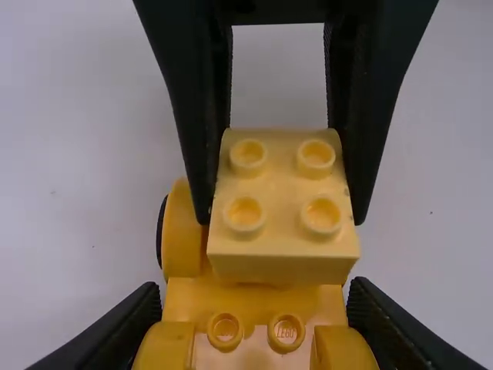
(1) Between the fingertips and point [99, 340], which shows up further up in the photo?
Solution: the fingertips
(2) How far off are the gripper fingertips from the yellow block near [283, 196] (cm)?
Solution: 3.9 cm
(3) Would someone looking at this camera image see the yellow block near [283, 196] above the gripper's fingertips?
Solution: yes
